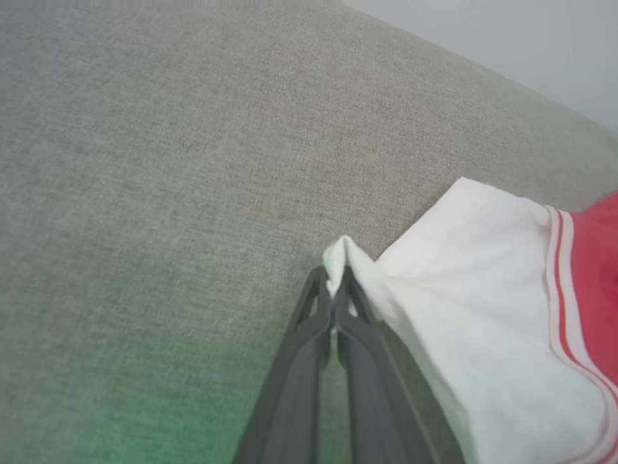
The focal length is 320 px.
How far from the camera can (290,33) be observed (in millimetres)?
207

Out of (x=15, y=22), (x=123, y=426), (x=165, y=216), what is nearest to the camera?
(x=123, y=426)

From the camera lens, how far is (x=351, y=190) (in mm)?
144

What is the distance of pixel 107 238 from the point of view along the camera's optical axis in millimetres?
113

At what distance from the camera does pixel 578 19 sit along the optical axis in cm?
39.5

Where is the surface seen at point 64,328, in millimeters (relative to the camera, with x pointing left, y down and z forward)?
(73, 29, 99)

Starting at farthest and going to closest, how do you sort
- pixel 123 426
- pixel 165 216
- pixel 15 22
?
pixel 15 22 > pixel 165 216 > pixel 123 426

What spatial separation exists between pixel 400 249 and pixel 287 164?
6.3 centimetres

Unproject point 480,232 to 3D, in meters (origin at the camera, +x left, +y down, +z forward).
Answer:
(-0.081, 0.001, 0.143)

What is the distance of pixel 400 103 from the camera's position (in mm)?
188

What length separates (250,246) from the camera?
123mm

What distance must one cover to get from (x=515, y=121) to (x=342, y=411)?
221mm

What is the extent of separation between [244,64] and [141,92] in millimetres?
57

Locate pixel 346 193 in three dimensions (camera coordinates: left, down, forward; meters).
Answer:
(-0.017, -0.018, 0.143)

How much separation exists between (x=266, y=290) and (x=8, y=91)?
137 millimetres

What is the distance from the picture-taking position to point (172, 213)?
12.2 centimetres

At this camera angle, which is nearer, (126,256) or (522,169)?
(126,256)

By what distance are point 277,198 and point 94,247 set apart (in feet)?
0.218

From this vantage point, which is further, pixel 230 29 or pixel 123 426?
pixel 230 29

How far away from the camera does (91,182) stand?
0.398 feet

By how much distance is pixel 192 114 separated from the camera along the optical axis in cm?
14.8

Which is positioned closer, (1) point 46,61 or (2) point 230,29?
(1) point 46,61

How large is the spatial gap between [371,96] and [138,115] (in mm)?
123
